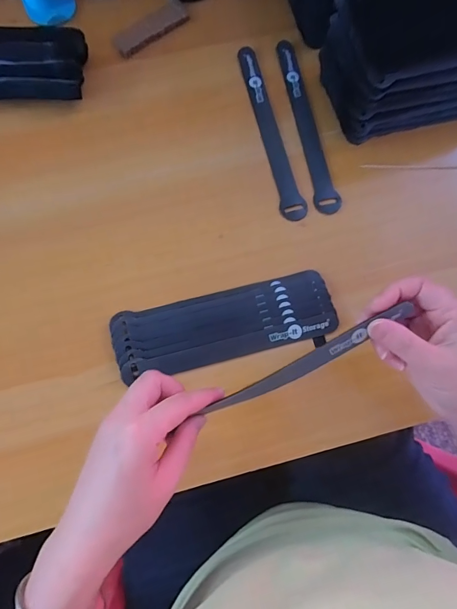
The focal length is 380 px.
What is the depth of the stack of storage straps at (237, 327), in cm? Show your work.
Opposite edges: (113, 352), (331, 301)
True size ~ 20.5 cm
Size in pixels = sqrt((331 - 113)**2 + (352 - 301)**2) = 224 px
Depth = focal length * true size / size in pixels = 380 * 20.5 / 224 = 34.8 cm
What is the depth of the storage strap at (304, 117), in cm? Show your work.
Opposite edges: (278, 44), (331, 214)
True size ~ 18.7 cm
Size in pixels = sqrt((331 - 278)**2 + (214 - 44)**2) = 178 px
Depth = focal length * true size / size in pixels = 380 * 18.7 / 178 = 39.9 cm
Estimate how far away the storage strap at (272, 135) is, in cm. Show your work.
Opposite edges: (240, 48), (297, 220)
True size ~ 18.9 cm
Size in pixels = sqrt((297 - 240)**2 + (220 - 48)**2) = 181 px
Depth = focal length * true size / size in pixels = 380 * 18.9 / 181 = 39.7 cm
